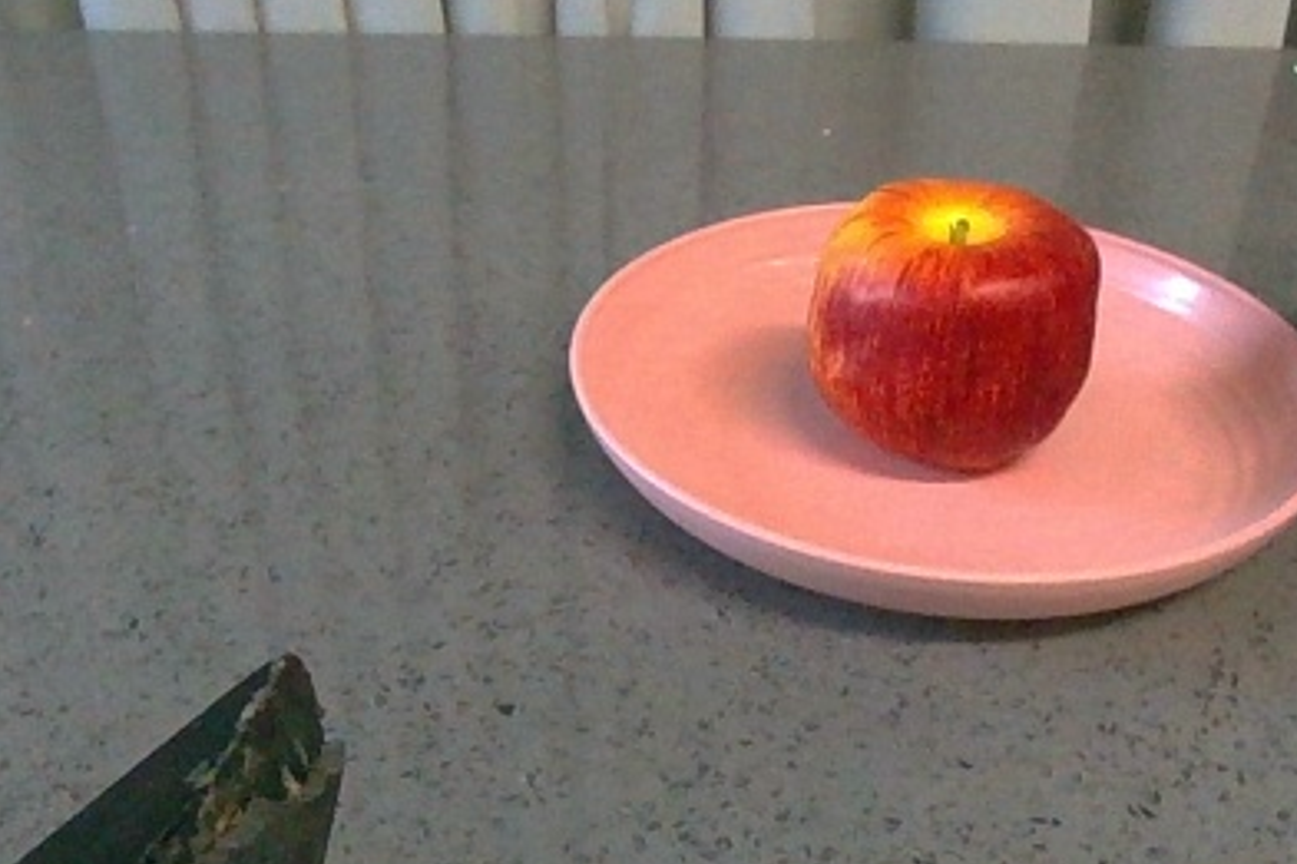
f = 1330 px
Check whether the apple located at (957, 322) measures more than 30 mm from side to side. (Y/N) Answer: Y
